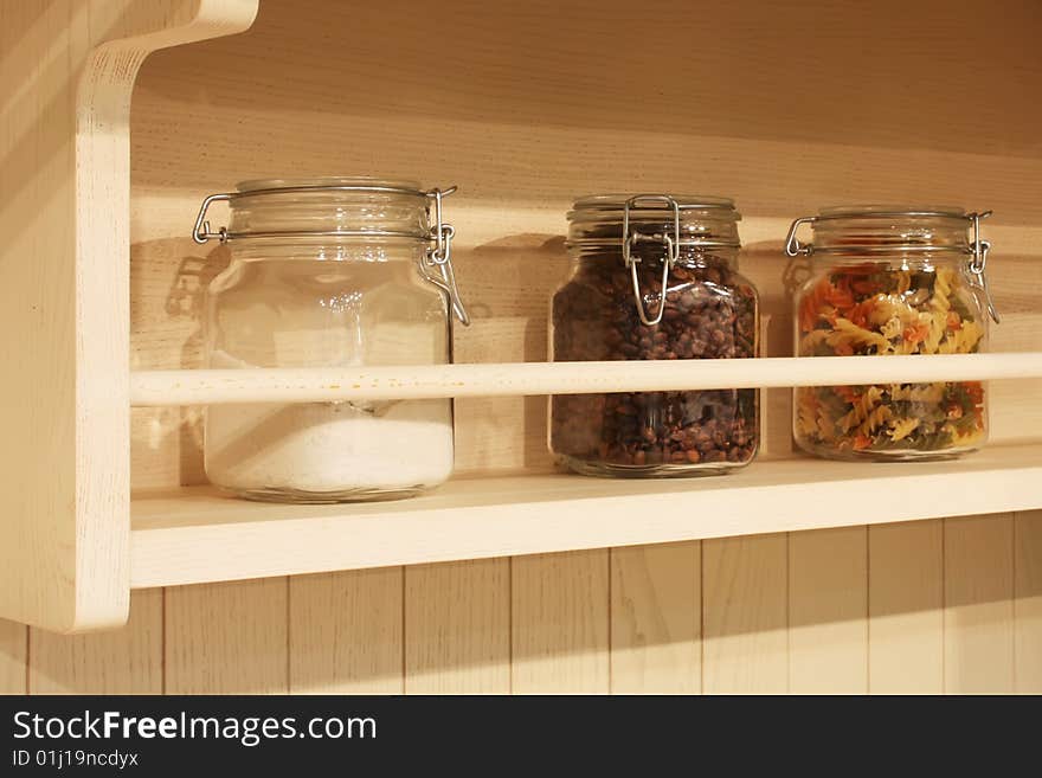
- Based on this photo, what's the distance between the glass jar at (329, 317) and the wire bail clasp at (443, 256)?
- Roughly 2.7 inches
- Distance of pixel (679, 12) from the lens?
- Roughly 48.9 inches
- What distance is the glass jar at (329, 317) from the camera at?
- Roughly 41.8 inches
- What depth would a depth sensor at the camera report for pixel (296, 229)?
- Roughly 42.4 inches
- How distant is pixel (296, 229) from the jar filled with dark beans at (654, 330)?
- Roughly 7.4 inches
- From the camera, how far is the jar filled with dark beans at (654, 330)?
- Roughly 44.5 inches
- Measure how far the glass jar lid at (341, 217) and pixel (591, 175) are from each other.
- Roughly 7.7 inches
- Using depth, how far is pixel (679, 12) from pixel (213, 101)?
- Roughly 10.9 inches
